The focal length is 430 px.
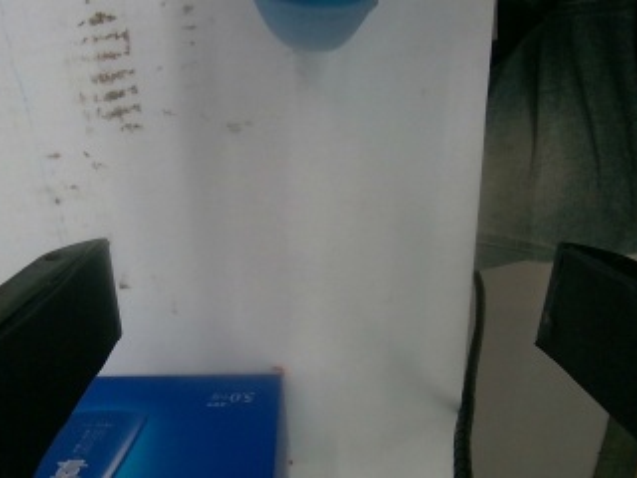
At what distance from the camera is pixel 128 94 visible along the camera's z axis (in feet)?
0.889

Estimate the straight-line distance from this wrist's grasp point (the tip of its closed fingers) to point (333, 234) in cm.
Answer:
19.5

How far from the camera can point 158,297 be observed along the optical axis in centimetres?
31.8

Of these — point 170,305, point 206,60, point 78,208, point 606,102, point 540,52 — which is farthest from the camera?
point 540,52

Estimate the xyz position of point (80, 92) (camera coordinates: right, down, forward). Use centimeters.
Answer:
(-15.5, -9.5, 26.9)

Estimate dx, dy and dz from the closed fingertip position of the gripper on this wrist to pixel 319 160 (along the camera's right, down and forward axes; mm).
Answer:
(-1, -60, 177)

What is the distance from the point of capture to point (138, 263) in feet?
1.013

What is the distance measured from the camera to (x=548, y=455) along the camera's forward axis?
4.004 ft

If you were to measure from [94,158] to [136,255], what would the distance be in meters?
0.074

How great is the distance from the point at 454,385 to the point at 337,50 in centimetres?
26.6

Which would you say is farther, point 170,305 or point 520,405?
point 520,405

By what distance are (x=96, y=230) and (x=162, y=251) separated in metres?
0.049

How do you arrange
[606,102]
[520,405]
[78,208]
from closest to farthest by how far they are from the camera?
1. [78,208]
2. [606,102]
3. [520,405]

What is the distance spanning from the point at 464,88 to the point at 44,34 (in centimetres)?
26.7

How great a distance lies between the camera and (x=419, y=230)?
0.310 meters

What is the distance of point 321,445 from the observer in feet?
1.205

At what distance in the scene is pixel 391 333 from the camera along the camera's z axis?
335mm

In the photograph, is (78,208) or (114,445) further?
(78,208)

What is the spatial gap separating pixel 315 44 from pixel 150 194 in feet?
0.484

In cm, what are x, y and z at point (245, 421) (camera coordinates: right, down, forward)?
(-5.0, 12.5, 29.1)

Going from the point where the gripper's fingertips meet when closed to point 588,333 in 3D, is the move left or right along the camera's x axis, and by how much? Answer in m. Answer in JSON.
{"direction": "right", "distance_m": 0.050}

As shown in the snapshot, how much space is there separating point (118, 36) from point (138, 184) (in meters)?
0.094

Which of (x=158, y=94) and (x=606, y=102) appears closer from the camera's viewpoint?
(x=158, y=94)

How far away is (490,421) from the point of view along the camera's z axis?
1.180m

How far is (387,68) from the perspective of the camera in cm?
27.4

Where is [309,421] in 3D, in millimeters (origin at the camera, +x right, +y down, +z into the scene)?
(-8, 152, 359)

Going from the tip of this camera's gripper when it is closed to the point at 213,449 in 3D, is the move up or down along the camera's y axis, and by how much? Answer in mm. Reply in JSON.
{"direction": "down", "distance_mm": 126}
